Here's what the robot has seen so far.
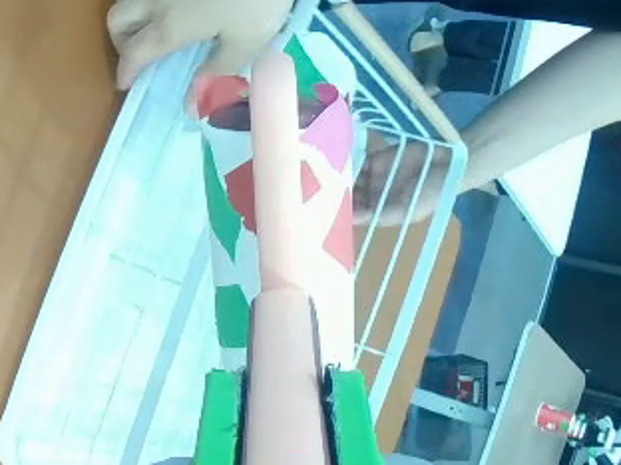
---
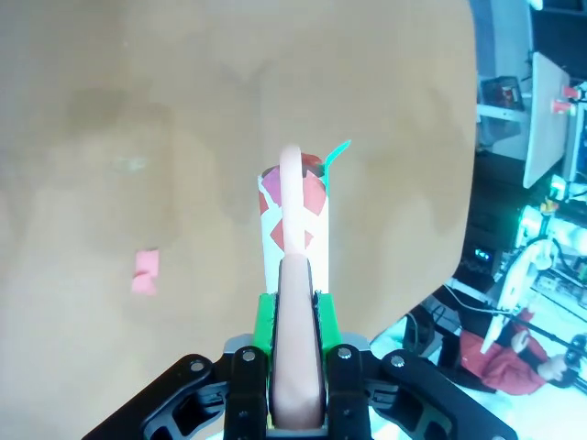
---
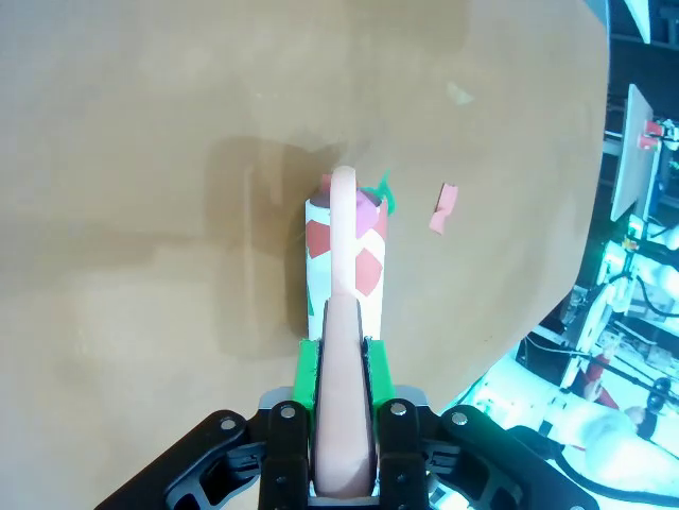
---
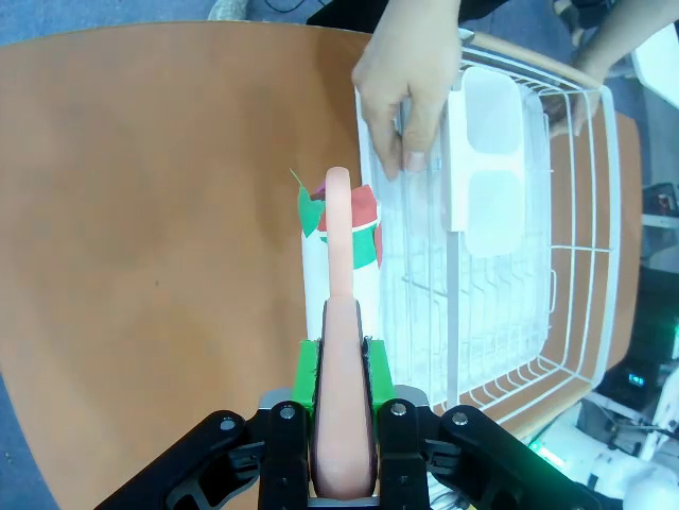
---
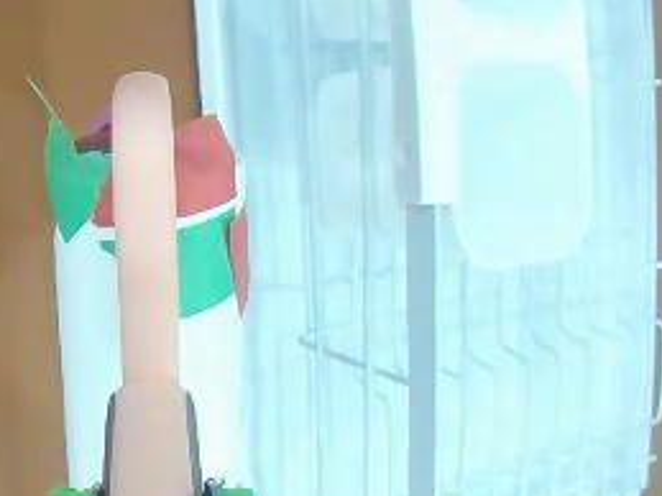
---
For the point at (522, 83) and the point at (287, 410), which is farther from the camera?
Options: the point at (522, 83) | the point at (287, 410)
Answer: the point at (287, 410)
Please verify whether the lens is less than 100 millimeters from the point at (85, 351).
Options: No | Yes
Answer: No
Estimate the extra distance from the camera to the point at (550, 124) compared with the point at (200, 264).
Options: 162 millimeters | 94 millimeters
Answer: 162 millimeters
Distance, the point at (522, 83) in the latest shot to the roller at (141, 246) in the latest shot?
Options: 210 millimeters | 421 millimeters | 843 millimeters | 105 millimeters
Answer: 210 millimeters
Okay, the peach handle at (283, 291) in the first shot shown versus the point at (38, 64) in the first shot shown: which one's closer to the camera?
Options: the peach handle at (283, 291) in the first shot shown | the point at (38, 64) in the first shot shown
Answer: the peach handle at (283, 291) in the first shot shown
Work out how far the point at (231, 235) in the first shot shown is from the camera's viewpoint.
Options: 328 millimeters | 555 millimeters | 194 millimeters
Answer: 194 millimeters
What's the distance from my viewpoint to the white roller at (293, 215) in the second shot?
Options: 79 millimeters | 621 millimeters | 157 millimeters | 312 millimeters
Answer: 157 millimeters
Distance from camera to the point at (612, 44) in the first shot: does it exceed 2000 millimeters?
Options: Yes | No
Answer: No
